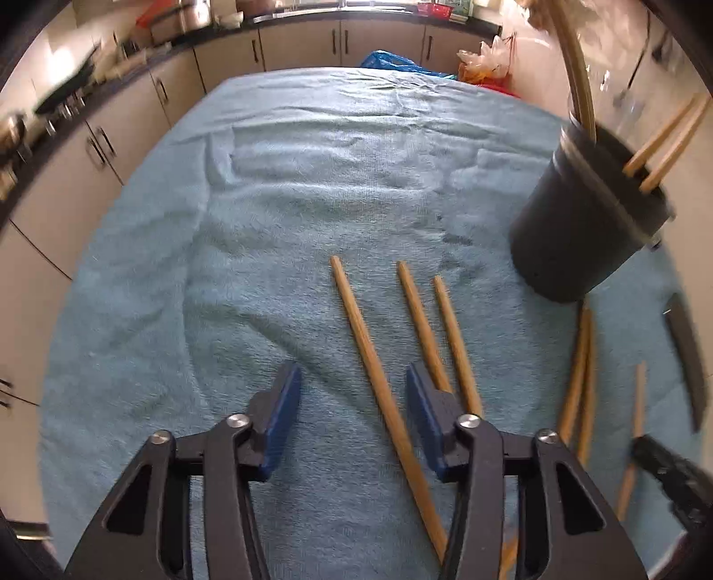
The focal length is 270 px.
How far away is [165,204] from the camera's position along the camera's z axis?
178mm

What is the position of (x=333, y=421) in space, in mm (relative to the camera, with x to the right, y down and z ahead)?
(-10, 56, 115)

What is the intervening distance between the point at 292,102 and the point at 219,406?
313 mm

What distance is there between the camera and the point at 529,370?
0.13 metres

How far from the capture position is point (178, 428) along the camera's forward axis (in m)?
0.11

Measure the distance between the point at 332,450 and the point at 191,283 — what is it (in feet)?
0.40

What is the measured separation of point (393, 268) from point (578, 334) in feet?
0.43

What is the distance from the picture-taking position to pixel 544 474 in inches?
1.94

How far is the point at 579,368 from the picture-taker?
0.389ft

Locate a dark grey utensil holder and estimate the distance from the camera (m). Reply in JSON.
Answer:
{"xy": [584, 222], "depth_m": 0.097}

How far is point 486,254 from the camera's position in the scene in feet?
0.53

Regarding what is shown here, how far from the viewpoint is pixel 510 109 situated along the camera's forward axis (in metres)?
0.29

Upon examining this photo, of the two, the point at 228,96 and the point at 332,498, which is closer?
the point at 332,498

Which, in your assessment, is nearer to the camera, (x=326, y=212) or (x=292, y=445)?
(x=292, y=445)

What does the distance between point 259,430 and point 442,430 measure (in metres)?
0.06

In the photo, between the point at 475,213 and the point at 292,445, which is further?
the point at 475,213

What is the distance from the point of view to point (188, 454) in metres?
0.06

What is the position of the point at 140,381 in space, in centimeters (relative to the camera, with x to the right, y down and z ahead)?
(-12.2, 4.8, 11.5)
